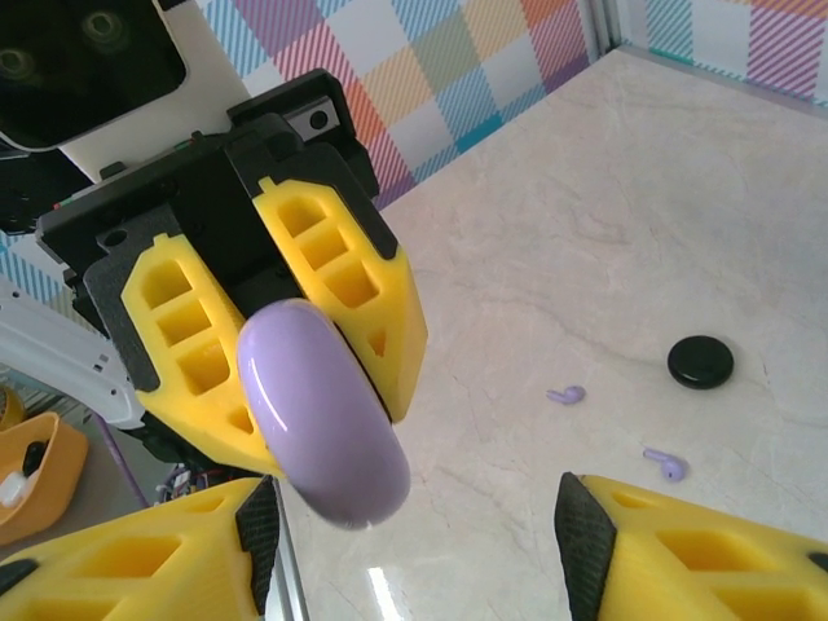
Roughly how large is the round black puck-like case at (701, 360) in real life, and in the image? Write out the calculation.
True size ≈ 4.7 cm
Endpoints: (701, 335), (701, 390)
Apparent size = 390 - 335 = 55 px
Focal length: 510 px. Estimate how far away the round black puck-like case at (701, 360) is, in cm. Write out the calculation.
Distance = focal length × true size / apparent size = 510 × 4.7 / 55 = 43.6 cm
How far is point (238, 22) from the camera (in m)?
0.62
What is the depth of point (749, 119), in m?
0.57
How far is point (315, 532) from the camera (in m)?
0.51
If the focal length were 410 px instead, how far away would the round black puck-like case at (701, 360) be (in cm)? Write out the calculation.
Distance = focal length × true size / apparent size = 410 × 4.7 / 55 = 35.0 cm
